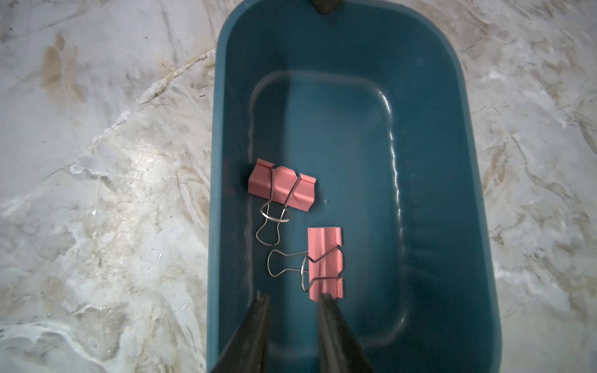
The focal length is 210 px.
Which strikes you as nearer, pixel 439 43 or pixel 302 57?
pixel 439 43

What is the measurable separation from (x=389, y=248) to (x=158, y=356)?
0.636 feet

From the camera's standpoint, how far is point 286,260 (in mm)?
169

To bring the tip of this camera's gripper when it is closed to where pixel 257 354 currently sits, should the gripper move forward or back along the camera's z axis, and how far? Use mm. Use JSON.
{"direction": "back", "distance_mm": 25}

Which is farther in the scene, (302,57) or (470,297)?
(302,57)

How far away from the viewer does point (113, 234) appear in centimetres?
15.4

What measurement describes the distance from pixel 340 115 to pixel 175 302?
0.196 metres

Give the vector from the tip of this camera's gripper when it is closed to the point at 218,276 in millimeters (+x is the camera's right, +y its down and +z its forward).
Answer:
(-37, -10, 6)

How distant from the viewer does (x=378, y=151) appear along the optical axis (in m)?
0.195

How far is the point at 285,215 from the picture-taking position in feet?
0.569

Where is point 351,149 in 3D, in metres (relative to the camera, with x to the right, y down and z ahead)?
(0.053, -0.030, 0.191)

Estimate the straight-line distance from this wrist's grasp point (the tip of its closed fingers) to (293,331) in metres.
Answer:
0.086

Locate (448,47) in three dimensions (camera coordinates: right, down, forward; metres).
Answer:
(0.108, -0.090, 0.146)

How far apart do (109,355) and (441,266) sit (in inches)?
9.54

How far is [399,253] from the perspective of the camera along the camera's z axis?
185 millimetres

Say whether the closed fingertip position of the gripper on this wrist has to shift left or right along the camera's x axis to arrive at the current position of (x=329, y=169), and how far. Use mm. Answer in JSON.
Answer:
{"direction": "right", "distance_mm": 30}

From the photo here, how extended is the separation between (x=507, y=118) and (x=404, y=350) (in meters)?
0.255

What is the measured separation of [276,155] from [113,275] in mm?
145

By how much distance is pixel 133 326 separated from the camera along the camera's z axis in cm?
14.8

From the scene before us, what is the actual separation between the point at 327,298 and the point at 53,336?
0.189 metres

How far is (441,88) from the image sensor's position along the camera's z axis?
0.502ft

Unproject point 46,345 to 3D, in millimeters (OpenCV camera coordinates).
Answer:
(-164, 99, 138)

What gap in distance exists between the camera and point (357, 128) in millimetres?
195

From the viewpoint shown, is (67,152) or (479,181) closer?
(479,181)

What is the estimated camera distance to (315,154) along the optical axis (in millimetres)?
185
